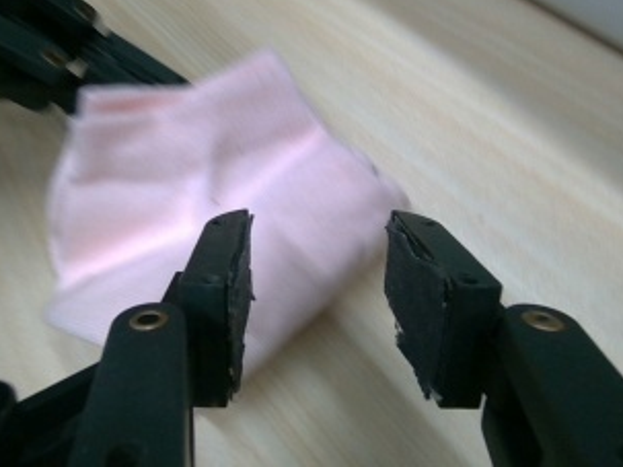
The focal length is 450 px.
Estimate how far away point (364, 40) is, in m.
0.180
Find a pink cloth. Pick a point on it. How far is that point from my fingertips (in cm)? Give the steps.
Where the fingertips would meet: at (316, 246), depth: about 11.2 cm
Pink cloth: at (184, 153), depth: about 15.0 cm
Ahead = object depth - fingertip depth = 15.0 - 11.2 = 3.8 cm
Right of the fingertips: about -4.1 cm
Down from the fingertips: about -2.9 cm
Distance = sqrt(ahead^2 + right^2 + down^2) = sqrt(3.8^2 + (-4.1)^2 + (-2.9)^2) = 6.3 cm
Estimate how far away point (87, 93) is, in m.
0.138
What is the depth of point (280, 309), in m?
0.125
